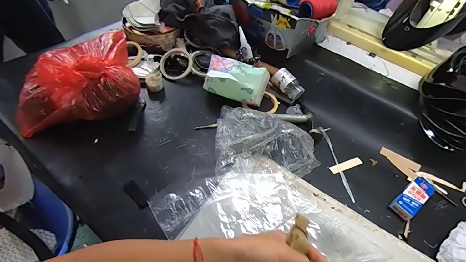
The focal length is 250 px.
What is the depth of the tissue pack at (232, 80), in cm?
63.9
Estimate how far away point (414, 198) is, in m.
0.513
